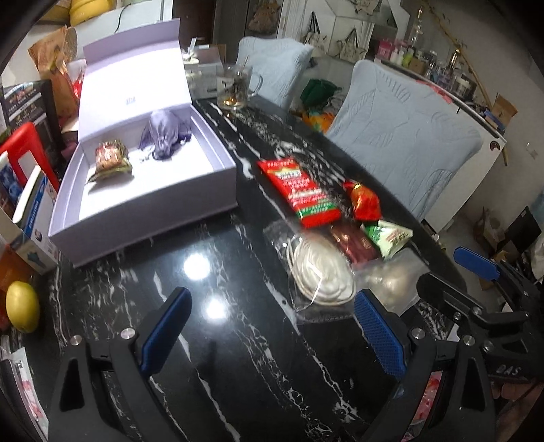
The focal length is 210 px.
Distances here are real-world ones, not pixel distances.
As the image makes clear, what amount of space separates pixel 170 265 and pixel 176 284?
0.022 m

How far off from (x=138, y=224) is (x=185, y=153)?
0.163m

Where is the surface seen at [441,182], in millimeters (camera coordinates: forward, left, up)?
(397, -442, 122)

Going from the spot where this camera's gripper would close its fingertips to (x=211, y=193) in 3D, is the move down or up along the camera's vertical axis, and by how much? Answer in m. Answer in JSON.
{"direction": "up", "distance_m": 0.073}

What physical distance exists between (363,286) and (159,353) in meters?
0.184

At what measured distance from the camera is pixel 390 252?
0.204m

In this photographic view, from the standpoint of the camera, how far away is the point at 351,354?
15.5 cm

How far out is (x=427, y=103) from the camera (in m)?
0.382

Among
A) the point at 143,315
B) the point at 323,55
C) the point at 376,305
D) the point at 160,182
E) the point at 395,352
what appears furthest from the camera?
the point at 323,55

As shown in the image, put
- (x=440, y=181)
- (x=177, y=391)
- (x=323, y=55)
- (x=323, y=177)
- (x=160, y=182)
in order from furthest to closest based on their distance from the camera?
(x=323, y=55)
(x=440, y=181)
(x=323, y=177)
(x=160, y=182)
(x=177, y=391)

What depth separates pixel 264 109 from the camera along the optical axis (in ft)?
1.482

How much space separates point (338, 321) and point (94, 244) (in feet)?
0.851

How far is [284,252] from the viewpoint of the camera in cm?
21.5

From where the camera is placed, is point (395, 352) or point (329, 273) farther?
point (329, 273)

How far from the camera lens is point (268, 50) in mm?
611

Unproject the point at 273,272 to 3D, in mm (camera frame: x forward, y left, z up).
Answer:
(199, -3, -41)

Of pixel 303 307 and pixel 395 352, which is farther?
pixel 303 307

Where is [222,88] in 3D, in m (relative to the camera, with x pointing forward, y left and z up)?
(0.385, 0.109, 0.318)

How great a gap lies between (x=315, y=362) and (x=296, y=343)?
0.97 inches

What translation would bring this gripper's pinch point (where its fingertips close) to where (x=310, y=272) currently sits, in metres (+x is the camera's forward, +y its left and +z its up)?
(0.049, -0.035, -0.003)

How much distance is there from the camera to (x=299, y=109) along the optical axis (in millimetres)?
1995

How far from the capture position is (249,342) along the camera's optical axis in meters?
0.156

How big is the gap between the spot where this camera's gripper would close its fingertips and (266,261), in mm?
76

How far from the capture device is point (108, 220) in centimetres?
15.6

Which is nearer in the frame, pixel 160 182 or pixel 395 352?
pixel 395 352

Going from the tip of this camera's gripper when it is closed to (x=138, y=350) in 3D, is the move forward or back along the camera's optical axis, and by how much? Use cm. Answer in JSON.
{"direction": "back", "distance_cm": 7.2}

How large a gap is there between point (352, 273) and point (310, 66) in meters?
2.271
